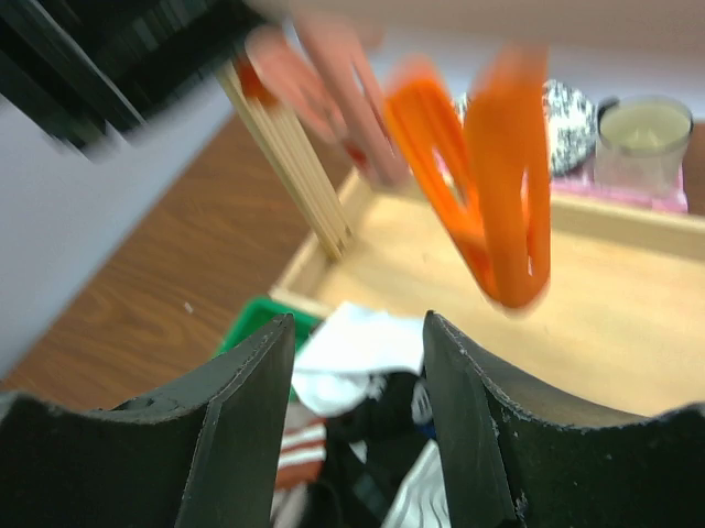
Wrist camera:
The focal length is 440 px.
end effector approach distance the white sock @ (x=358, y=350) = 121 millimeters
